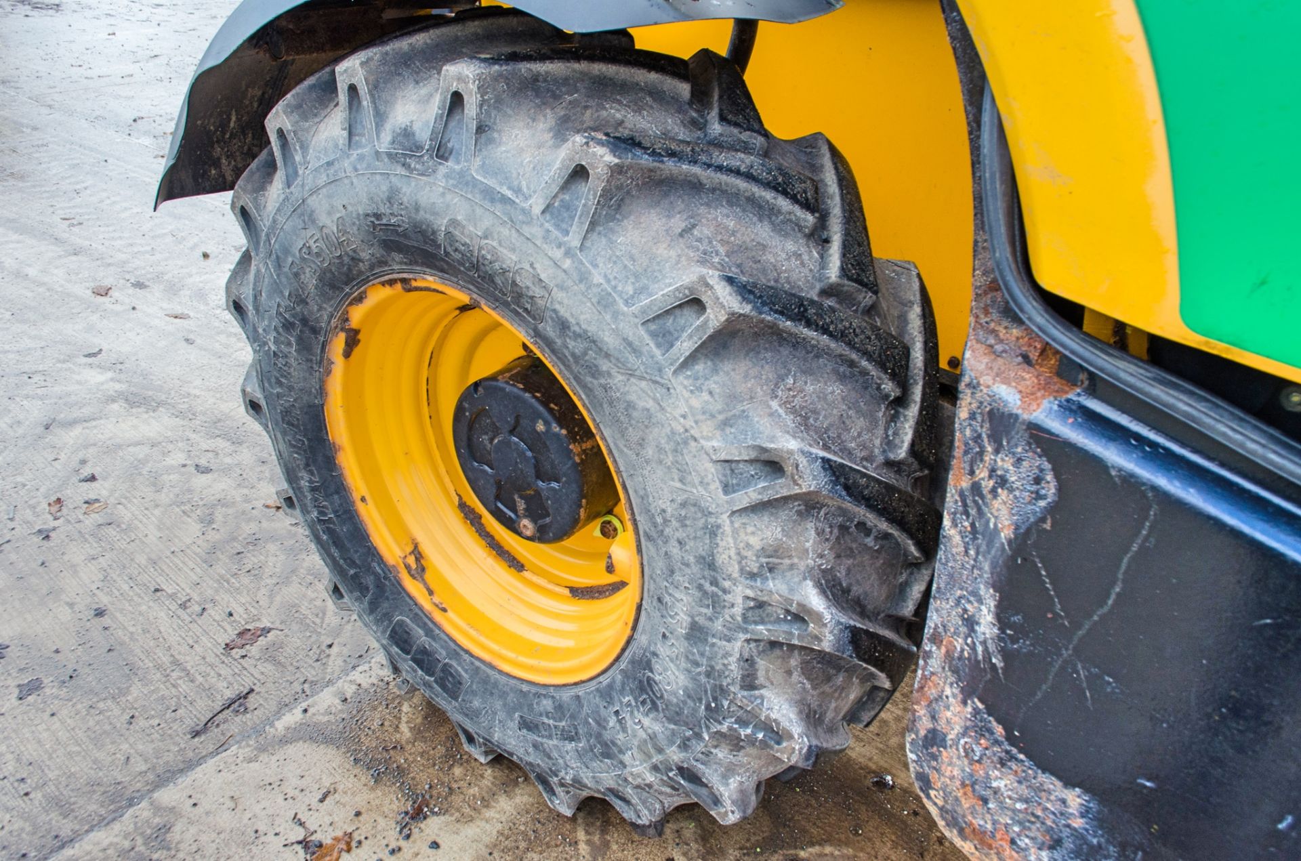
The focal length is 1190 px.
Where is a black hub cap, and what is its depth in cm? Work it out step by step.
Location: (531, 453)
Edge pixels: (486, 377), (576, 531)
Size in the image = √((576 - 486)² + (531 - 377)²) = 178 px
Real size ≈ 25.8 cm
Distance from the camera = focal length · real size / size in the image = 1190 · 25.8 / 178 = 172.5 cm
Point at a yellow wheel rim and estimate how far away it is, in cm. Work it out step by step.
Location: (439, 505)
Edge pixels: (353, 302), (579, 681)
Size in the image = √((579 - 353)² + (681 - 302)²) = 441 px
Real size ≈ 72.1 cm
Distance from the camera = focal length · real size / size in the image = 1190 · 72.1 / 441 = 194.6 cm
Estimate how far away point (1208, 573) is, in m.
1.128
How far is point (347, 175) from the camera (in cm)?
152.6
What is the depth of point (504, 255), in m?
1.410
